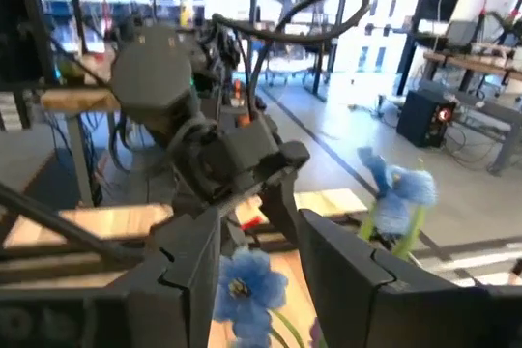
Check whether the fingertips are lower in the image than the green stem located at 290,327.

No.

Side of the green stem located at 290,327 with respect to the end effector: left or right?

Right.

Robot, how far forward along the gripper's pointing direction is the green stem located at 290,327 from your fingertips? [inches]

Approximately 9.5 in.

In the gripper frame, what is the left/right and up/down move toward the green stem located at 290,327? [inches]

2.6 in right / 12.1 in down.

